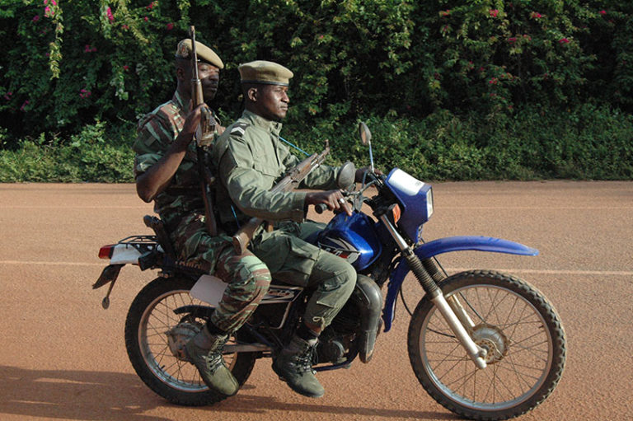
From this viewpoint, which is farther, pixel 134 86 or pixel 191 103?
pixel 134 86

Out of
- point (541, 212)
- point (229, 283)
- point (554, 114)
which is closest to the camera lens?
point (229, 283)

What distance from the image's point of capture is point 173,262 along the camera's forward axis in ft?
12.4

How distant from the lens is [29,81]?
17.6m

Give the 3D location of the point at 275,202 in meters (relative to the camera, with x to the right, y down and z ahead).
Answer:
(-0.19, -0.04, 3.22)

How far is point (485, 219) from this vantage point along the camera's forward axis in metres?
8.73

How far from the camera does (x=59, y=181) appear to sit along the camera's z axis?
14.8 meters

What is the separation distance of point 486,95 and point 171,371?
1251cm

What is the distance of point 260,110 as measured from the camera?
3.57m

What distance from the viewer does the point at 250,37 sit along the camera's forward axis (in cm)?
1614

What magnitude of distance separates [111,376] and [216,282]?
3.92 ft

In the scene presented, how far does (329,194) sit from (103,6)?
14.2m

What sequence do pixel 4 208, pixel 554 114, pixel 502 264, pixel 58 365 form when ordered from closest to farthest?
pixel 58 365
pixel 502 264
pixel 4 208
pixel 554 114

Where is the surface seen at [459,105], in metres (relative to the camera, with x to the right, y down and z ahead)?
(3.36, -2.46, 16.17)

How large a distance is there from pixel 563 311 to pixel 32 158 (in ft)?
44.6

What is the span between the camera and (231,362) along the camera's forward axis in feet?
12.9

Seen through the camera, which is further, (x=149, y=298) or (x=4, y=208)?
(x=4, y=208)

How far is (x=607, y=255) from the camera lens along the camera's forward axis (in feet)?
22.2

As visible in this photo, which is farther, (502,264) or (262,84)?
(502,264)

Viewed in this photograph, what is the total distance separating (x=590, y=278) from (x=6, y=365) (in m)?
4.71

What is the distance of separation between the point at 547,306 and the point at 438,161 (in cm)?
1029

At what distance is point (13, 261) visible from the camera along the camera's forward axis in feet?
24.0

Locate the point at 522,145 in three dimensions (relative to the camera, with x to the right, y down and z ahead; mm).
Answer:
(4140, -1311, 13867)
